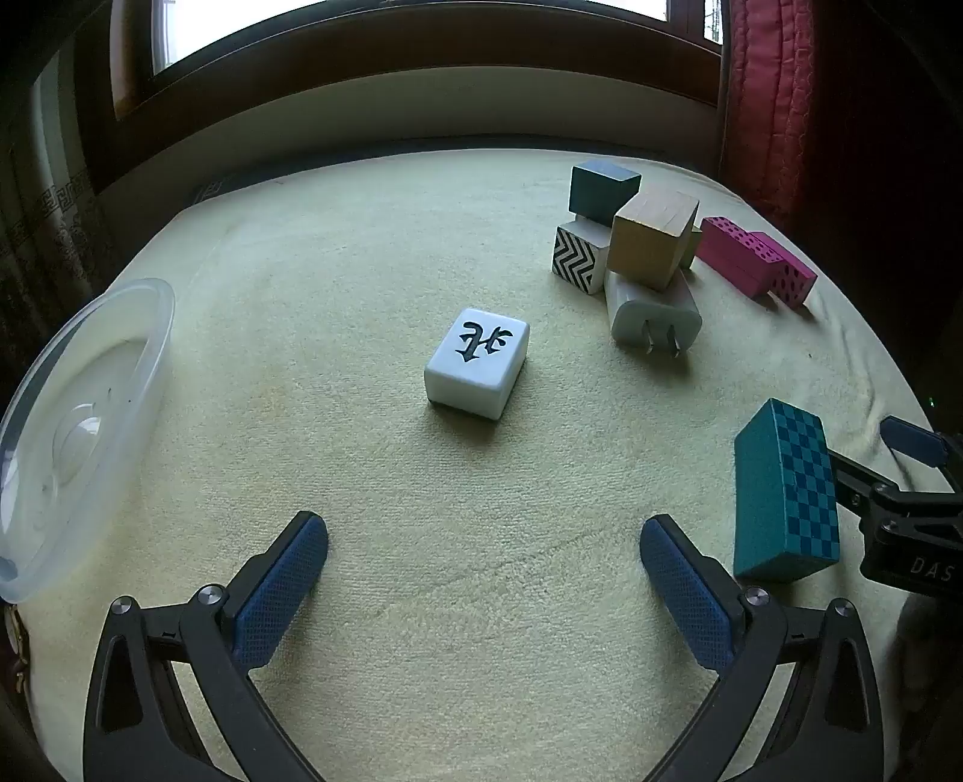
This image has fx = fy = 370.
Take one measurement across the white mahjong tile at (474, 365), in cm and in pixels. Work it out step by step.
True size ≈ 3.8 cm
Opposite edges: (461, 410), (490, 312)
Apparent size = √((490 - 461)² + (410 - 312)²) = 102 px
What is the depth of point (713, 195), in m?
0.33
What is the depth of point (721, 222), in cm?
18.8
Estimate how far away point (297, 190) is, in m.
0.32
